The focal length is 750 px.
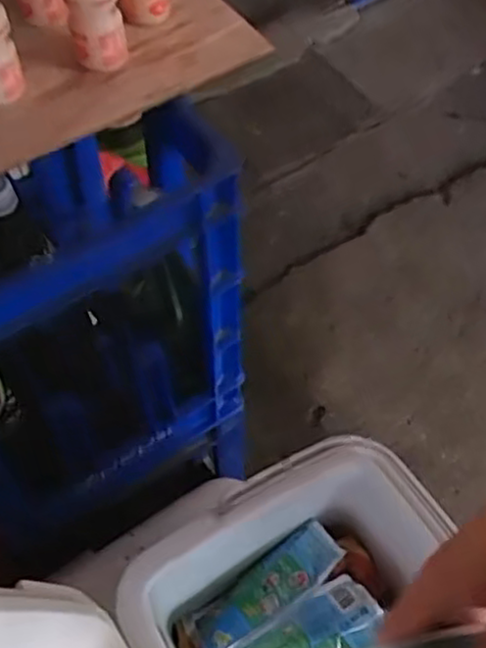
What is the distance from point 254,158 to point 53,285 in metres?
1.042

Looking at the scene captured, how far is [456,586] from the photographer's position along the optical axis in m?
0.350

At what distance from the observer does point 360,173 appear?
5.258ft

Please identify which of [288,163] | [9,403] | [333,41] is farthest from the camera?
[333,41]

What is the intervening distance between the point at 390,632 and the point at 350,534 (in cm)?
22.3

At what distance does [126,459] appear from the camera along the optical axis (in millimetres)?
783

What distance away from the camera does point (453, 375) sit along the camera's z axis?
1.299m

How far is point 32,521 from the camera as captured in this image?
74.8 cm

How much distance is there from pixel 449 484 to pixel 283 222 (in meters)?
0.597

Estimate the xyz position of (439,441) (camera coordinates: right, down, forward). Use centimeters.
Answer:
(33.0, 19.7, 123.1)

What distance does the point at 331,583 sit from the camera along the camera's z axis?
20.37 inches

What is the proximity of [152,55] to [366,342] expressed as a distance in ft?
2.673

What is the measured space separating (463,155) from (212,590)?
51.41 inches

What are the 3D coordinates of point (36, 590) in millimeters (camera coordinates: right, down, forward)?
(-112, 145, 406)

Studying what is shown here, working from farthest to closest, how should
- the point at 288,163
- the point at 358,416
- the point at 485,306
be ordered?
the point at 288,163
the point at 485,306
the point at 358,416

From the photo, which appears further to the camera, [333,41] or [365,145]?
[333,41]

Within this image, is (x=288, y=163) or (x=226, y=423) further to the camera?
(x=288, y=163)

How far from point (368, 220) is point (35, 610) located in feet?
4.098

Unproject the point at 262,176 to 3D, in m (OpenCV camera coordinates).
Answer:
(0.040, -0.285, 1.508)

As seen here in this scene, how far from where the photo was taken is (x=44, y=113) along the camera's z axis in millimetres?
584

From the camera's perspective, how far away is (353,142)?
1.643m

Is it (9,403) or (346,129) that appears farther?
(346,129)

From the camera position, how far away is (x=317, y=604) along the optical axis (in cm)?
50.7
